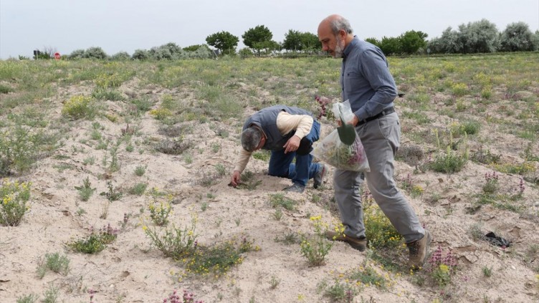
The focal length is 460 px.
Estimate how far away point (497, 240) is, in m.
4.945
